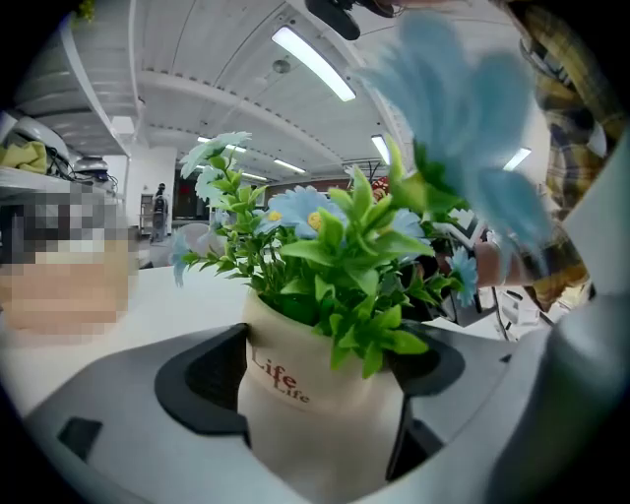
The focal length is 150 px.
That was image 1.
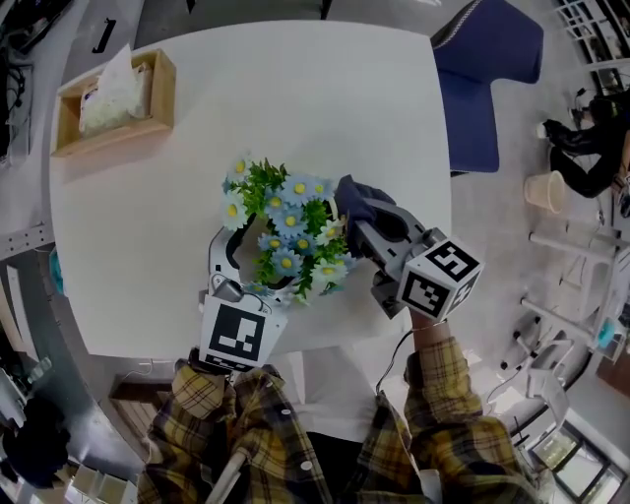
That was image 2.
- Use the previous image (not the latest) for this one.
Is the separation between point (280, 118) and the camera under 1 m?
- no
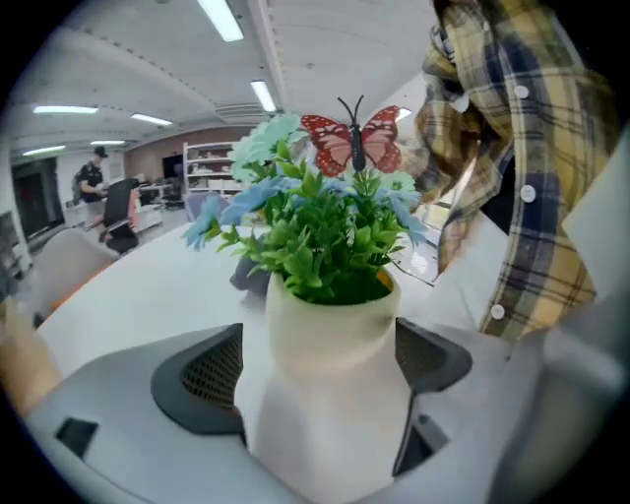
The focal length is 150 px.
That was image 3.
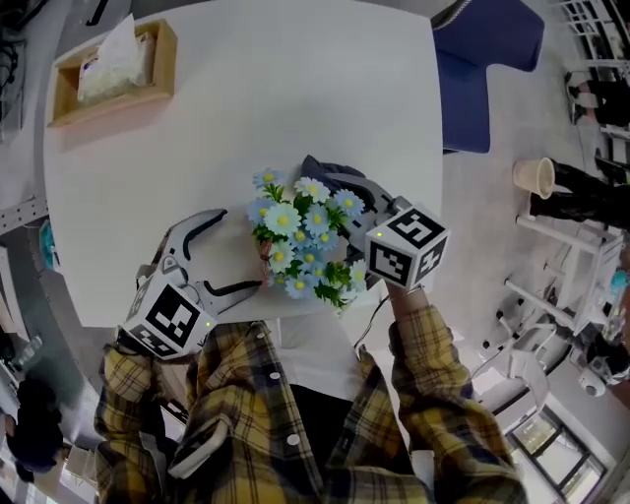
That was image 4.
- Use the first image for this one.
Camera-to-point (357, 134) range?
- ~2.67 m
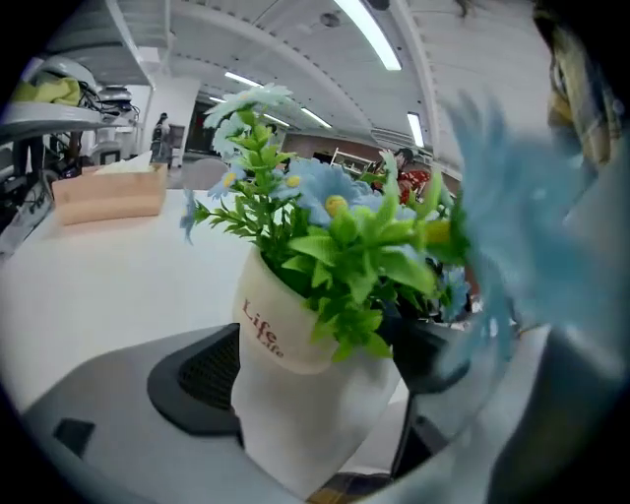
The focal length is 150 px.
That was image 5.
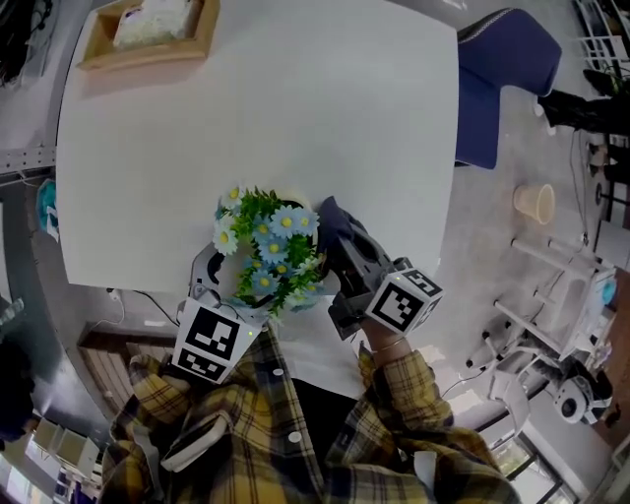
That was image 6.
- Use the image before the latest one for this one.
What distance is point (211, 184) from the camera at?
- ~0.83 m
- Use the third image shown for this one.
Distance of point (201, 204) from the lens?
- ~0.65 m
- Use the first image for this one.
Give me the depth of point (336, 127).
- ~2.55 m
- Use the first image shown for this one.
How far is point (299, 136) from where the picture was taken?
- ~2.84 m
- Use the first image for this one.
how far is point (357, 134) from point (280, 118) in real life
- ~1.66 m
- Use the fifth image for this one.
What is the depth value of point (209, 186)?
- ~0.82 m
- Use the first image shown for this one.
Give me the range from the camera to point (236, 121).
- ~2.38 m
